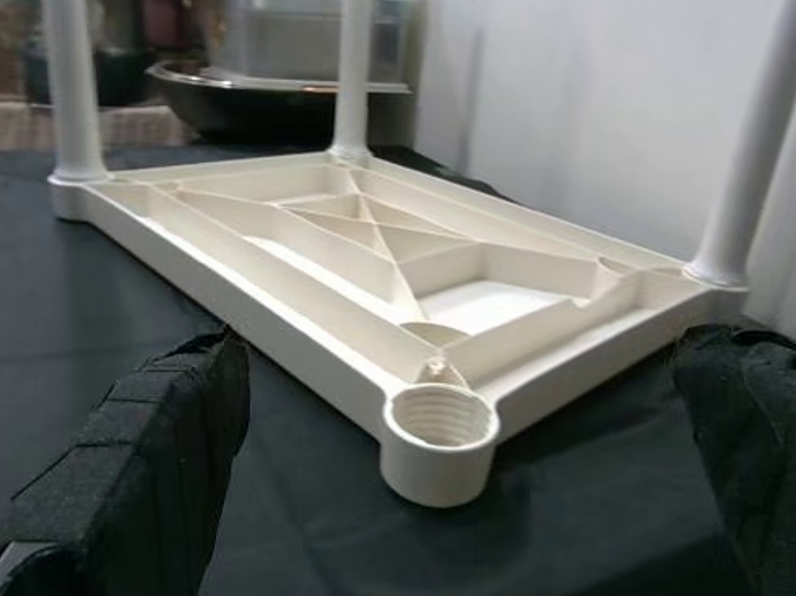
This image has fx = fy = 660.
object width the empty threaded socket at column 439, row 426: 5.1 cm
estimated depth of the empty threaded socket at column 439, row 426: 30.5 cm
